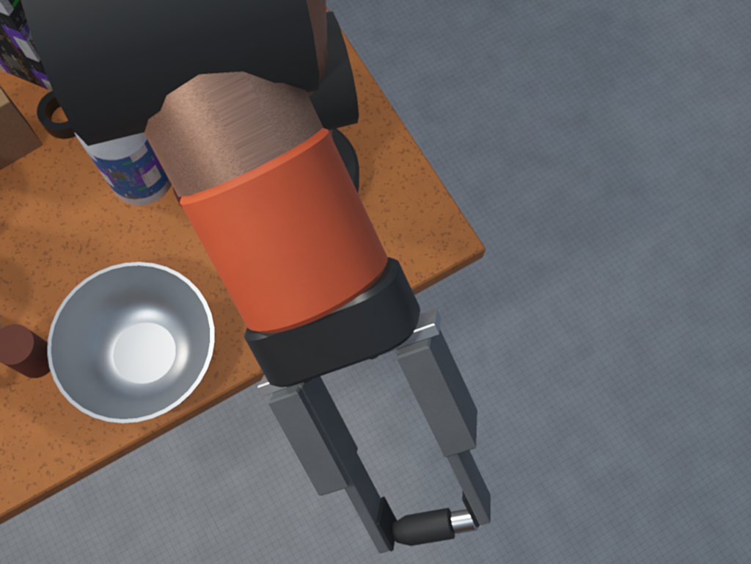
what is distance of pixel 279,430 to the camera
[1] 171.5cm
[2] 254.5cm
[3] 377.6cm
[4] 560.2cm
[1]

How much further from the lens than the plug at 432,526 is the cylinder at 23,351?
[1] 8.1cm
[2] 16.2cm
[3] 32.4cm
[3]

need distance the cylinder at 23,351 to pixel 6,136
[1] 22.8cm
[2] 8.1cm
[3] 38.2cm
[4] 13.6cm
[1]

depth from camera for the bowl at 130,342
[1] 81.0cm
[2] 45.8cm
[1]

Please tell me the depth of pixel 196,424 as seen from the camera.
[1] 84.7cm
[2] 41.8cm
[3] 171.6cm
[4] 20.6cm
[3]

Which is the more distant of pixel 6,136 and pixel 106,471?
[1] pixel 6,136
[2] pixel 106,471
[2]

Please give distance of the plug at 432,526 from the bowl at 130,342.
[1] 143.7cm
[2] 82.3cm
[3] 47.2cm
[3]

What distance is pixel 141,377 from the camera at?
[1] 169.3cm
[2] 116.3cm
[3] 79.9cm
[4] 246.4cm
[3]

